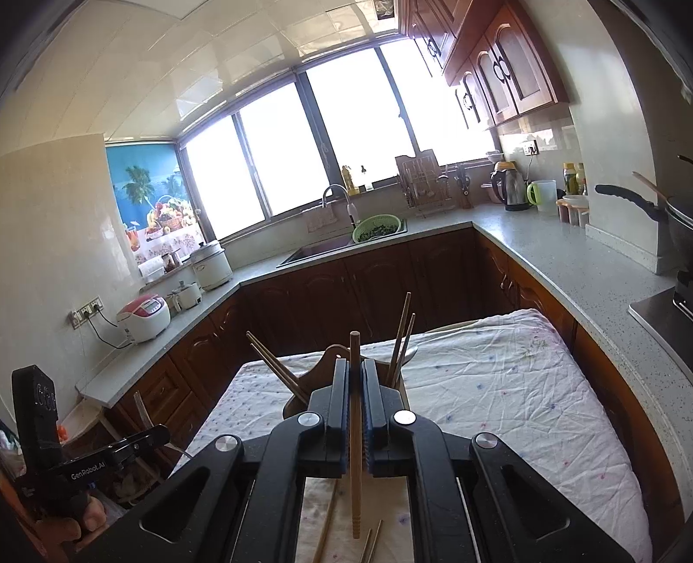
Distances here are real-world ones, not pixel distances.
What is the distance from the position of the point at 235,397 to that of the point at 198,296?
113.1cm

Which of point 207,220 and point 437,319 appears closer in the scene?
point 437,319

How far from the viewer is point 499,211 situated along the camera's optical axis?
4.048 feet

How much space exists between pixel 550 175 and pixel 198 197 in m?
2.791

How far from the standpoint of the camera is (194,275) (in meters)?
1.849

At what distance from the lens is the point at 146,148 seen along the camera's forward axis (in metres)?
1.641

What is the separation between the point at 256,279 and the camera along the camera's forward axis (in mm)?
1593

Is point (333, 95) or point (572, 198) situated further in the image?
point (333, 95)

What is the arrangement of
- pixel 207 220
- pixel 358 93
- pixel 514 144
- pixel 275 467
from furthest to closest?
pixel 207 220
pixel 358 93
pixel 514 144
pixel 275 467

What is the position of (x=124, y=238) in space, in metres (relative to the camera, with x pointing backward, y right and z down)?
(-1.354, -1.518, -0.323)

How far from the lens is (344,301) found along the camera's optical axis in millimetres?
1540

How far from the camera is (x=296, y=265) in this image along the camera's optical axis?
151.0 centimetres

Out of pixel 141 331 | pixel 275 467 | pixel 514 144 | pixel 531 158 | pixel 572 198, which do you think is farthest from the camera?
pixel 514 144

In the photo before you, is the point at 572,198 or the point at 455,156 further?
the point at 455,156

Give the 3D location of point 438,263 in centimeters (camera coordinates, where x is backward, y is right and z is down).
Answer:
(-135.0, 47.9, -9.7)

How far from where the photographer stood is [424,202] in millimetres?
1600

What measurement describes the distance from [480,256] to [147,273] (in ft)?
6.773

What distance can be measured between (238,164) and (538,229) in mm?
2278

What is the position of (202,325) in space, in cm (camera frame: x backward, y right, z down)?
(-126.8, -76.7, 22.4)

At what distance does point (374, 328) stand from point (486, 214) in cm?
92.1

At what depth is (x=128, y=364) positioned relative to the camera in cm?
90.6

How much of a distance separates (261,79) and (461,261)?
2.108 meters

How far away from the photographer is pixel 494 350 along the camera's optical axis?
451 mm
